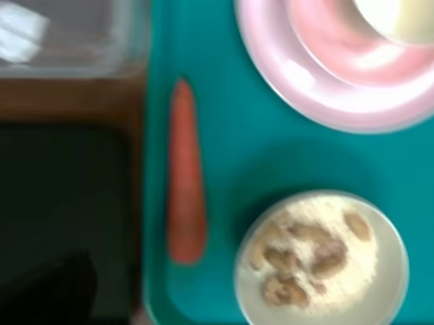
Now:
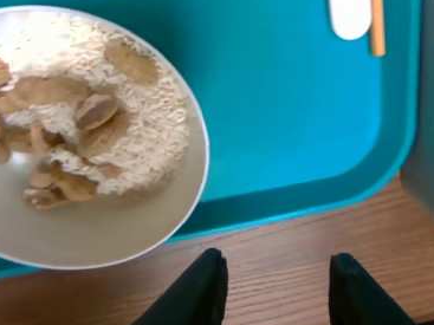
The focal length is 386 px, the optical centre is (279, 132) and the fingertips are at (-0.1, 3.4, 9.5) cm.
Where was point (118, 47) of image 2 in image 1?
[354, 216]
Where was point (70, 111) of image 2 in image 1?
[312, 247]
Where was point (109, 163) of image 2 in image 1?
[322, 285]
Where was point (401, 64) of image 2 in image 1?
out of view
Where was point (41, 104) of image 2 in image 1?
[299, 240]
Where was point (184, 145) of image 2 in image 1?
[369, 282]
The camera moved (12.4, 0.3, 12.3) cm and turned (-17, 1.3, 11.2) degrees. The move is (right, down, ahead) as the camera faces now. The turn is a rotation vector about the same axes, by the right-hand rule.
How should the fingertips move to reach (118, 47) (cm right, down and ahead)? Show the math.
Match in image 1: (354, 216)
Lens distortion: small
Corrected for the turn = (354, 216) rotated by (17, -1.3, -11.2) degrees = (347, 86)
Parallax in x = 347 − 118 = 229 px
Pixels from centre = 347 − 279 = 68 px
Depth = (focal length × move right − pixels from centre × move ahead) ÷ parallax = (386 × 12.4 − 68 × 12.3) ÷ 229 = (4786.4 − 836.4) ÷ 229 = 3950 ÷ 229 = 17.2 cm
Right of the camera = (x − centre x) × depth ÷ focal length = (118 − 279) × 17.2 ÷ 386 = -7.2 cm
Down from the camera = (y − centre y) × depth ÷ focal length = (47 − 132) × 17.2 ÷ 386 = -3.8 cm
From the fingertips = (right, down, depth) − fingertips = (-7.2, -3.8, 17.2) − (-0.1, 3.4, 9.5) = (-7.1, -7.2, 7.7) cm
Is that point where the fingertips would close? no
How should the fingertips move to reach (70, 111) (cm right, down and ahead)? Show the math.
Match in image 1: (312, 247)
Lens distortion: small
Corrected for the turn = (312, 247) rotated by (17, -1.3, -11.2) degrees = (312, 123)
Parallax in x = 312 − 70 = 242 px
Pixels from centre = 312 − 279 = 33 px
Depth = (focal length × move right − pixels from centre × move ahead) ÷ parallax = (386 × 12.4 − 33 × 12.3) ÷ 242 = (4786.4 − 405.9) ÷ 242 = 4380.5 ÷ 242 = 18.1 cm
Right of the camera = (x − centre x) × depth ÷ focal length = (70 − 279) × 18.1 ÷ 386 = -9.8 cm
Down from the camera = (y − centre y) × depth ÷ focal length = (111 − 132) × 18.1 ÷ 386 = -1.0 cm
From the fingertips = (right, down, depth) − fingertips = (-9.8, -1.0, 18.1) − (-0.1, 3.4, 9.5) = (-9.7, -4.4, 8.6) cm
Is that point where the fingertips would close? no
